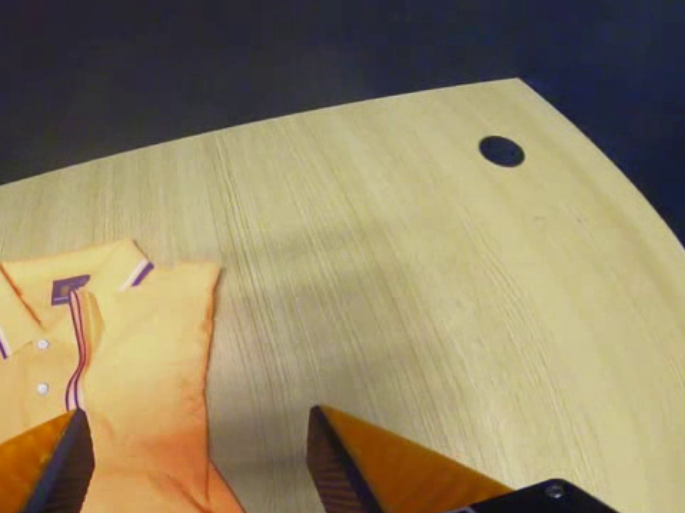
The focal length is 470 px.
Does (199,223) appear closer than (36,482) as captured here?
No

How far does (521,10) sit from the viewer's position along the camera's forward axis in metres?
0.46

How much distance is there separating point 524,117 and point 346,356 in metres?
0.41

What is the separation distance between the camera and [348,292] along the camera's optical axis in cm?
36.8

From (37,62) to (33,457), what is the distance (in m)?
0.42

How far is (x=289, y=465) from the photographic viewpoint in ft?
0.90

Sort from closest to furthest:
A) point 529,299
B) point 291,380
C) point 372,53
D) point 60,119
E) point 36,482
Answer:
point 36,482
point 291,380
point 529,299
point 60,119
point 372,53

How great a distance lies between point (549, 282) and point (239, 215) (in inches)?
11.61

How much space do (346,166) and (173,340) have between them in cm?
27.0

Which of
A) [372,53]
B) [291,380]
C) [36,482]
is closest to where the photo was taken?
[36,482]

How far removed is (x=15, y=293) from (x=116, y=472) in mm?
226

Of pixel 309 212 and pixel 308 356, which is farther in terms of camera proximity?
pixel 309 212

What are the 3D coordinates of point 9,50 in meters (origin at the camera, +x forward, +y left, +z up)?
(0.304, 0.293, 0.223)

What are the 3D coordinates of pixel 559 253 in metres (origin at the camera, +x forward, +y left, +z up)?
(0.394, -0.206, 0.000)

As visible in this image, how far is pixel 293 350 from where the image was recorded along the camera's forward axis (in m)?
0.33

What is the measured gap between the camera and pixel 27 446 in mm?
98

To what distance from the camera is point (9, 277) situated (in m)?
0.36

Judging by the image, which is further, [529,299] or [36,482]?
[529,299]

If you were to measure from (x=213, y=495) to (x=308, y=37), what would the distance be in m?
0.46

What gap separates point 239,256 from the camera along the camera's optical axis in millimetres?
391

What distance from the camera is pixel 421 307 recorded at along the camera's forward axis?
358 mm

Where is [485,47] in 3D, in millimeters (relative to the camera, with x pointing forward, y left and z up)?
(508, -202, 280)

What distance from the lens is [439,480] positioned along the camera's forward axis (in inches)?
4.17
